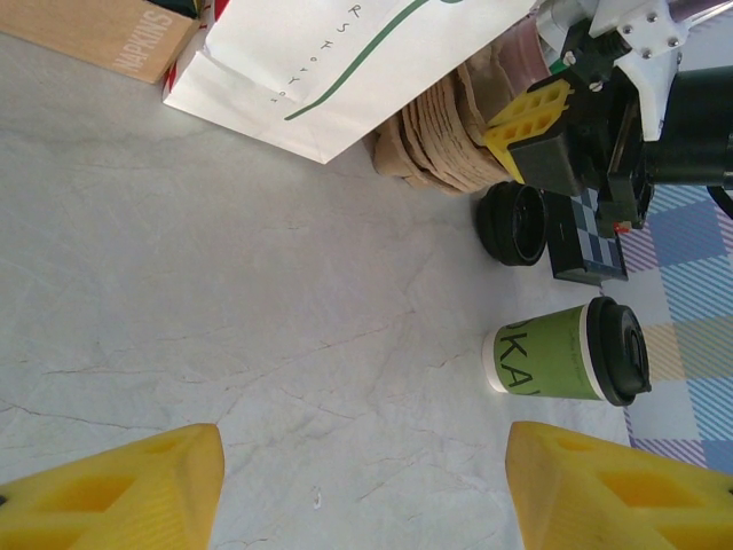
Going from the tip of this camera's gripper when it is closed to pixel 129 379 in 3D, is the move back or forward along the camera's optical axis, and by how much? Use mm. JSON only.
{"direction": "forward", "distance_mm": 114}

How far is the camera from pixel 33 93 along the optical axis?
204mm

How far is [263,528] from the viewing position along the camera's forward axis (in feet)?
0.779

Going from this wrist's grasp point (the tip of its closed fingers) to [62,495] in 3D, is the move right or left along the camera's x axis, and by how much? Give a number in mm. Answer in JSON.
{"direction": "left", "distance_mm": 45}

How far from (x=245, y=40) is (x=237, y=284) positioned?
0.414 feet

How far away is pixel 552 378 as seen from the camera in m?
0.371

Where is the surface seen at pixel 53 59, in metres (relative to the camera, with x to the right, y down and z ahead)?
(-0.147, -0.104, 0.213)

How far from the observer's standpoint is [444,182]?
0.347m

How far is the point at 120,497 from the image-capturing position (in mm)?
63

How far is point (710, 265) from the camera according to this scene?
66.9 centimetres

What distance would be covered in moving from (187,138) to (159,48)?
4.8 cm

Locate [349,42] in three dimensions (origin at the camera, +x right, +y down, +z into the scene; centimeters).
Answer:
(-0.5, -10.6, 20.4)

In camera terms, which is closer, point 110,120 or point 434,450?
point 110,120

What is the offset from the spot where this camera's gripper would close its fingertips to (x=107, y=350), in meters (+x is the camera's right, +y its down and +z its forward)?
(-0.116, -0.002, 0.110)

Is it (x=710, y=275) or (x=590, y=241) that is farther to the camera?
(x=710, y=275)

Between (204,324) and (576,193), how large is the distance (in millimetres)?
229

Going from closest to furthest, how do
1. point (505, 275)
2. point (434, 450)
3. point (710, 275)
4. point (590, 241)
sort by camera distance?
point (434, 450) → point (505, 275) → point (590, 241) → point (710, 275)

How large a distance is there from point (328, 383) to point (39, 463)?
0.508 feet

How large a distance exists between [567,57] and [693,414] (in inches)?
27.49

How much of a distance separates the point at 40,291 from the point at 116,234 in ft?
0.138

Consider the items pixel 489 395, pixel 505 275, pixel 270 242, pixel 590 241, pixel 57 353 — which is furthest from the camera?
pixel 590 241

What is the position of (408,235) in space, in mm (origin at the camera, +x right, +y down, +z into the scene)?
(41, -35, 383)

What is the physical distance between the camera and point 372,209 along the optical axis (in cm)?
35.8

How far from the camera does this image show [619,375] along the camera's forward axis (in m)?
0.338

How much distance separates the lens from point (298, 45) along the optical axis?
0.674ft

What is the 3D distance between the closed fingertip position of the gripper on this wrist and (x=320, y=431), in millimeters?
195

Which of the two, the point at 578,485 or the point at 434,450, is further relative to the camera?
the point at 434,450
